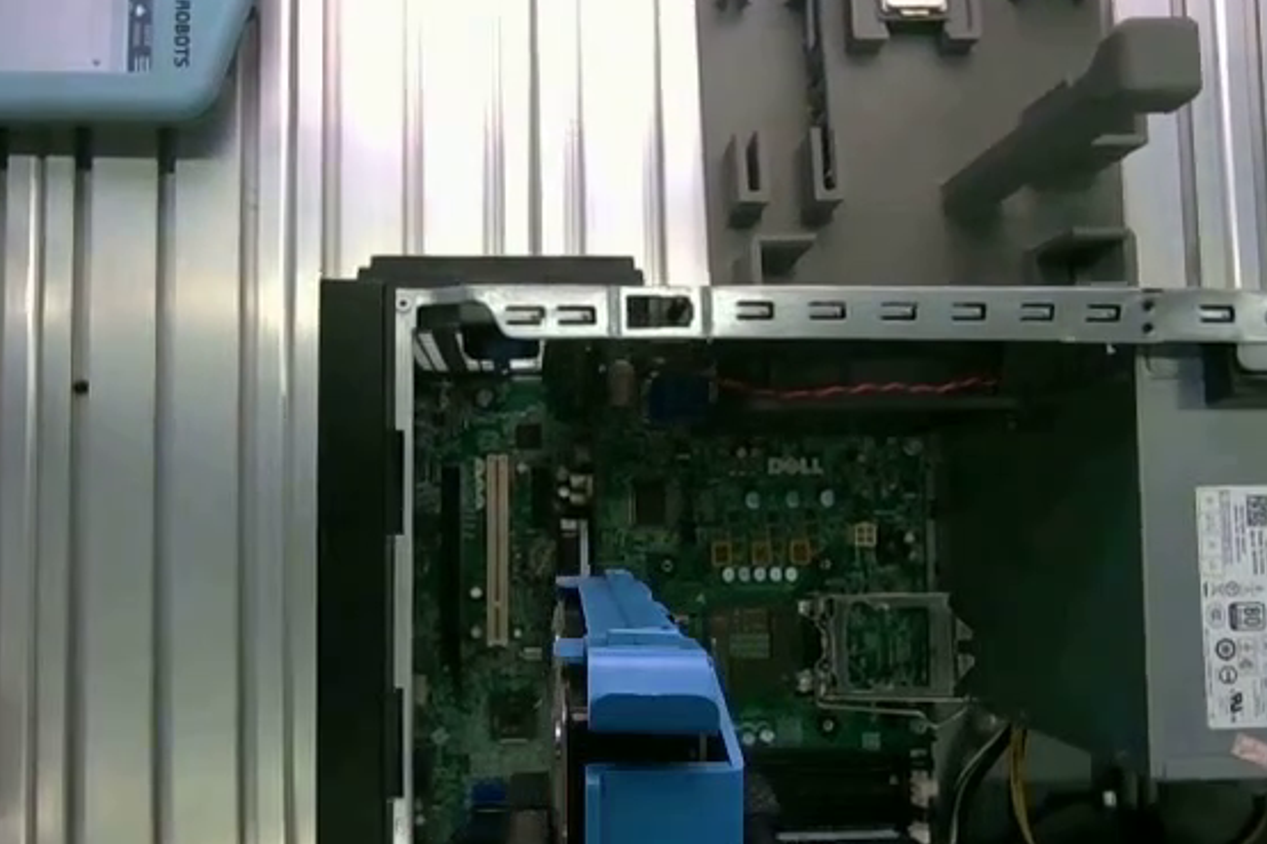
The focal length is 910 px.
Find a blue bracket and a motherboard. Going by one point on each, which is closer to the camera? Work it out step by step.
Blue bracket: pixel (662, 822), depth ≈ 12.0 cm
Motherboard: pixel (785, 540), depth ≈ 42.5 cm
Depths: 12.0 < 42.5
Closer to the camera: blue bracket
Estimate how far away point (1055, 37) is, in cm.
45.8
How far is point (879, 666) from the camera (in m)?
0.422
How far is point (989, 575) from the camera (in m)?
0.387
